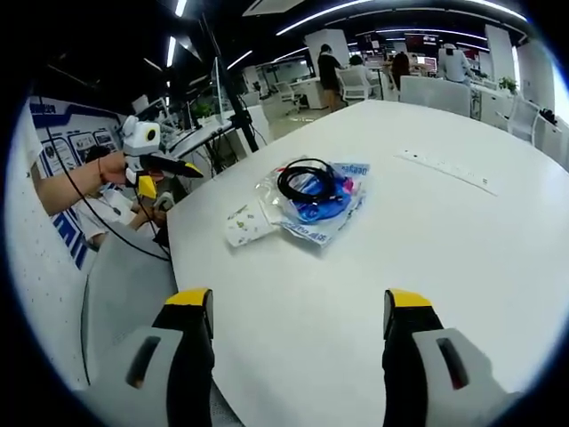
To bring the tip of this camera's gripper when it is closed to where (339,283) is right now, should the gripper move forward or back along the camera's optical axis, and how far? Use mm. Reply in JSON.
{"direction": "forward", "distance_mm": 103}

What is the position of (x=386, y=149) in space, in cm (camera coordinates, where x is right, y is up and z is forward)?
(24.8, 15.6, 44.8)

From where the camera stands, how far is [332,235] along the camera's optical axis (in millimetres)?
277

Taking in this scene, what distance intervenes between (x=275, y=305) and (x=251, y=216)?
0.143 m

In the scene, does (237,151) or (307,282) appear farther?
(237,151)

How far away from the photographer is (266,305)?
0.763ft

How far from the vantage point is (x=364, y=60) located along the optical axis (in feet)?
7.212

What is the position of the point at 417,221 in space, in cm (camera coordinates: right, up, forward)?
(20.1, -2.3, 25.9)

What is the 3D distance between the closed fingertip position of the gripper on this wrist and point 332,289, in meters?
0.118

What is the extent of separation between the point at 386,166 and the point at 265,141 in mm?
1967

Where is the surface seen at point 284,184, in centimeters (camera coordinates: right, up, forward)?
(-1.7, 4.3, 34.7)

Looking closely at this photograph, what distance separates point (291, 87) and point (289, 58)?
5.258 feet

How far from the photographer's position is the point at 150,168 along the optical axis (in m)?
0.298

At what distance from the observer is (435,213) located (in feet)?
0.845

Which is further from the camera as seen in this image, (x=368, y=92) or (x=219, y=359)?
(x=368, y=92)

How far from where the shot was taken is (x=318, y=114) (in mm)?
3679

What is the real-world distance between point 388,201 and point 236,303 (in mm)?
306

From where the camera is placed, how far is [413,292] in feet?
0.606

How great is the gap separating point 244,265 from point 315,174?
21.9 cm

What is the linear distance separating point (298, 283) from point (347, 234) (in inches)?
4.25

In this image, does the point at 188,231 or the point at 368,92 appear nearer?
the point at 188,231

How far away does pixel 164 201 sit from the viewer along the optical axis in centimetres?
102.7

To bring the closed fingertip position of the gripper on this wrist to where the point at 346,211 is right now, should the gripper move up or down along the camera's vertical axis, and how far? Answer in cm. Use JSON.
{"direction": "up", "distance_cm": 4.9}

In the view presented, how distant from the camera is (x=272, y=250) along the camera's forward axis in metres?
0.306

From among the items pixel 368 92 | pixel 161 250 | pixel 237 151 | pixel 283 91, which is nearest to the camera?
pixel 161 250

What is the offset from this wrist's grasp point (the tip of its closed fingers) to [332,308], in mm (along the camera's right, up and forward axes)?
(36, -70, 80)

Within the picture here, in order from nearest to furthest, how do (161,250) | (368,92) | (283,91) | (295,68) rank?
(161,250)
(368,92)
(283,91)
(295,68)
